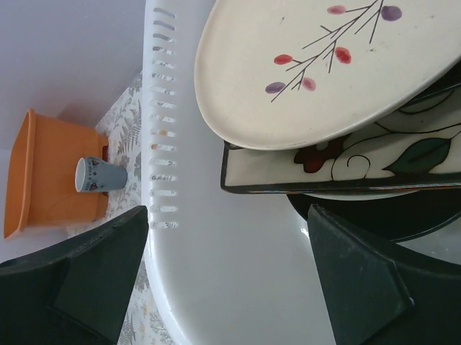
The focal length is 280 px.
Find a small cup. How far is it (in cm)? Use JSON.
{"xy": [96, 175], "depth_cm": 54.9}
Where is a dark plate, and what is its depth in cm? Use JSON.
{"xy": [400, 221], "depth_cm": 17.3}
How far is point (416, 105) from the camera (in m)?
0.134
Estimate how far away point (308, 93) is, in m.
0.161
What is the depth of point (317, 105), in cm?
15.3
